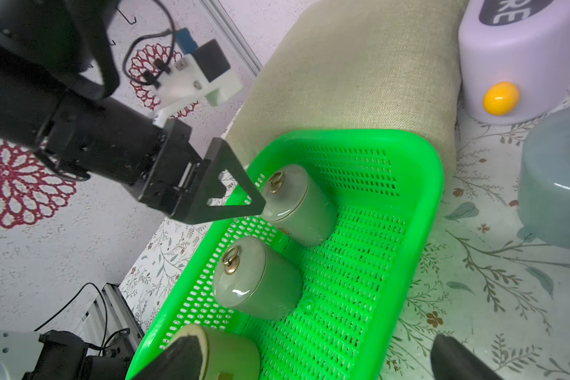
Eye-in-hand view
[INFO] the pale green tea canister at 257,283 left or right of hand: left
[INFO] the green basket at 376,170 left or right of hand: right
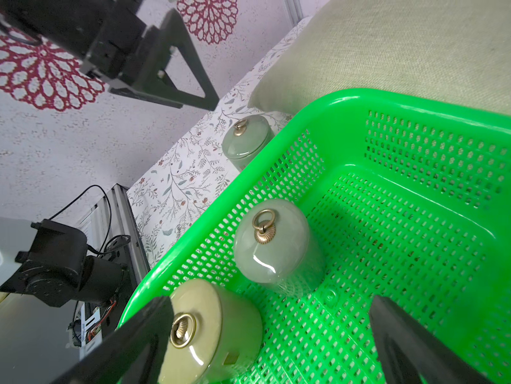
[INFO] the pale green tea canister at 217,330 left or right of hand: left
[INFO] the bright green basket at 434,191 left or right of hand: right
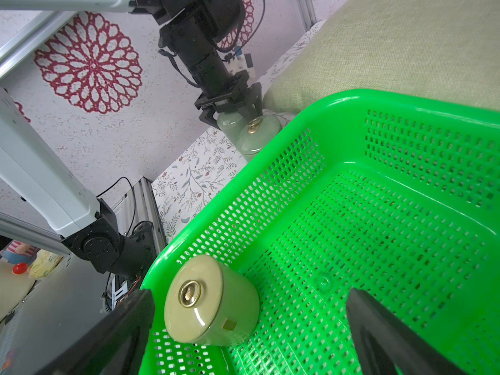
[INFO] the bright green basket at 394,198 left or right of hand: right
[INFO] the beige canister at 211,305 left or right of hand: left
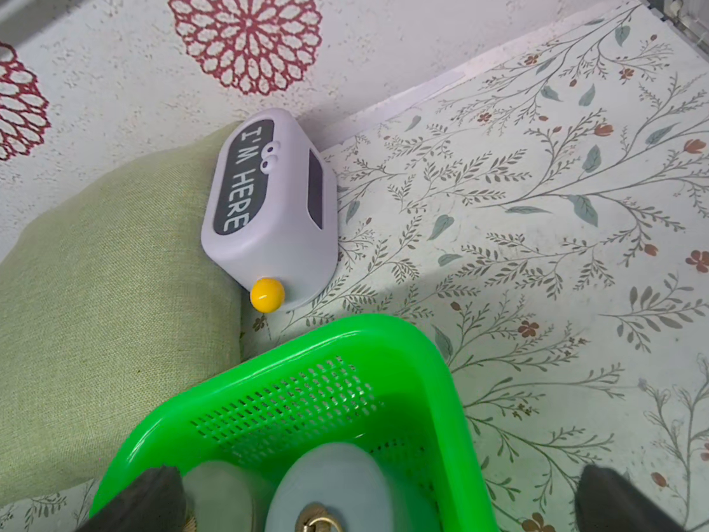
[INFO] the grey canister at 352,523 left or right of hand: left
[INFO] the small yellow ball at 267,295 left or right of hand: left
